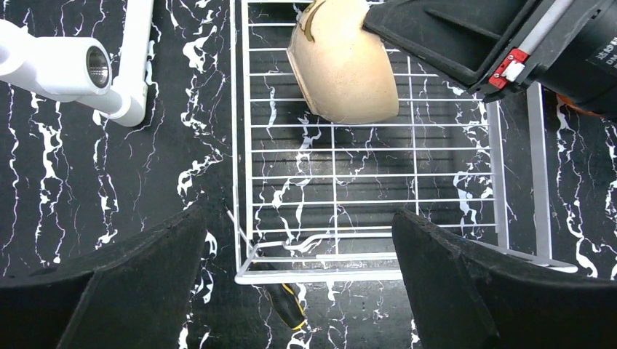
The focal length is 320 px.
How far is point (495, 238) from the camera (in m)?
0.370
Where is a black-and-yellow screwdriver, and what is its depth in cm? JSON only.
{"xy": [281, 294], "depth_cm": 33.1}
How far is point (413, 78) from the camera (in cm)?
37.5
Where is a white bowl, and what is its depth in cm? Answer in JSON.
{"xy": [337, 56], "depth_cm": 21.2}
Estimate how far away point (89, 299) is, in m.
0.067
